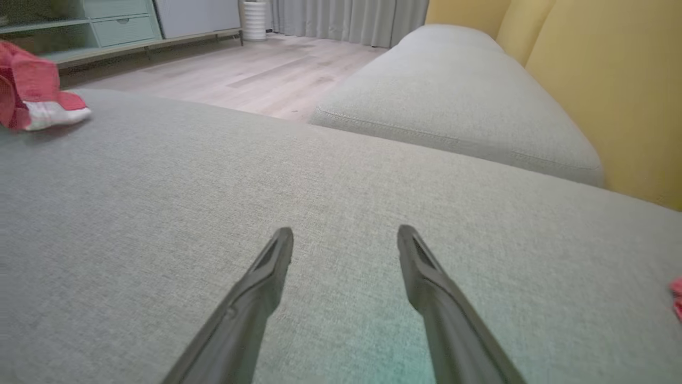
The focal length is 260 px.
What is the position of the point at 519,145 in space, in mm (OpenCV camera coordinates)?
(291, -112, 425)

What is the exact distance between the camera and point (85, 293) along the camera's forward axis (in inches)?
5.35

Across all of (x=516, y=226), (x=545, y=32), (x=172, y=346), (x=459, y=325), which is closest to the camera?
(x=459, y=325)

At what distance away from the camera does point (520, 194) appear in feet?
0.80

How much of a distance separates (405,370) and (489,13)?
9.017ft

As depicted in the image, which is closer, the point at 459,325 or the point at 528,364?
the point at 459,325

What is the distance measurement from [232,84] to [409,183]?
1805 millimetres

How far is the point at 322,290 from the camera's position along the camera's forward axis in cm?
14.5

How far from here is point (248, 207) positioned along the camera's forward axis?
0.19m

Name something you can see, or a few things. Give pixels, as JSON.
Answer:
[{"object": "garment", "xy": [32, 90]}]

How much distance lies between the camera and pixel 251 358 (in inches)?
2.66

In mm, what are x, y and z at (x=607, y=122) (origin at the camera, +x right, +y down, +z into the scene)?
(523, -178, 493)

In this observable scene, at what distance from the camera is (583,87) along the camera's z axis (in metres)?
0.62

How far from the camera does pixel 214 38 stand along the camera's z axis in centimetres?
270.4

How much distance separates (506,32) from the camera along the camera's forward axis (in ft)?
5.63

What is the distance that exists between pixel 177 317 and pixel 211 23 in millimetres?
2887

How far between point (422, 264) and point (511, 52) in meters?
1.84

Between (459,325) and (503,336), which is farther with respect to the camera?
(503,336)
